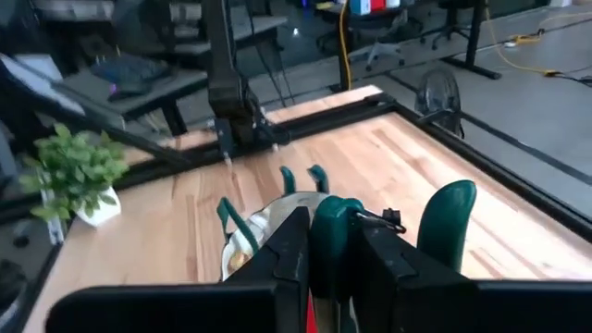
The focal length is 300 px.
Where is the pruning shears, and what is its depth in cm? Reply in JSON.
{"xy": [449, 217], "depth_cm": 7.2}
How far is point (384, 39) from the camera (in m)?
3.87
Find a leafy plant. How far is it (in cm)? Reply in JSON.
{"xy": [75, 171], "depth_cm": 46.3}
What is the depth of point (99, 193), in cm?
48.7
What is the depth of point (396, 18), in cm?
326.8
